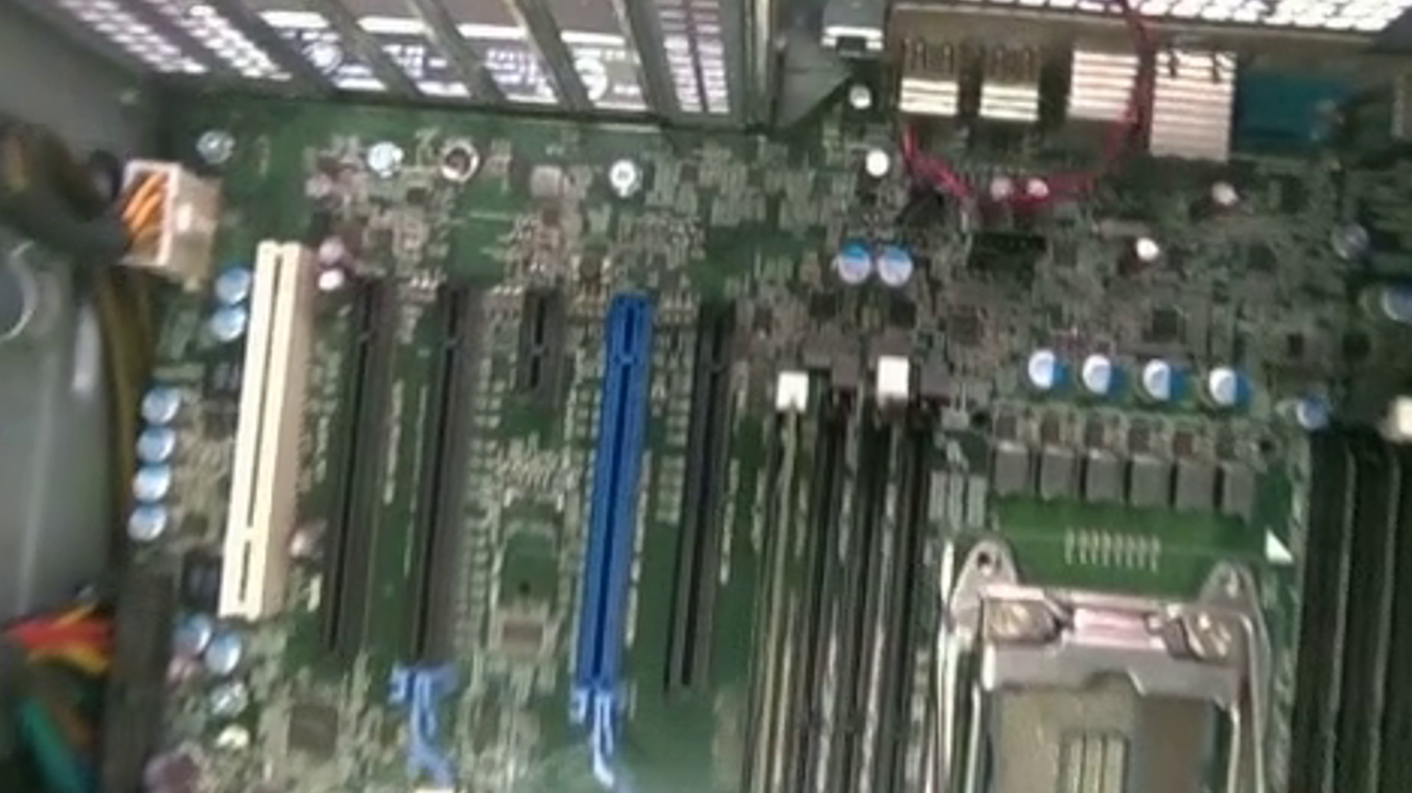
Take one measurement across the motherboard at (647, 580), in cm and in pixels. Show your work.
Actual size ≈ 26.7 cm
Opposite edges: (177, 589), (1308, 568)
Apparent size = √((1308 − 177)² + (589 − 568)²) = 1131 px
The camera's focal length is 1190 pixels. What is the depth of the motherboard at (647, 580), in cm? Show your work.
Depth = focal length × actual size ÷ apparent size = 1190 × 26.7 ÷ 1131 = 28.1 cm
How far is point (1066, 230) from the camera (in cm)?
28.3
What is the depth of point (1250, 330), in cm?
28.0
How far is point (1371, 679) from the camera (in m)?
0.27
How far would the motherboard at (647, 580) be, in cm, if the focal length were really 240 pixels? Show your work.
Depth = focal length × actual size ÷ apparent size = 240 × 26.7 ÷ 1131 = 5.7 cm
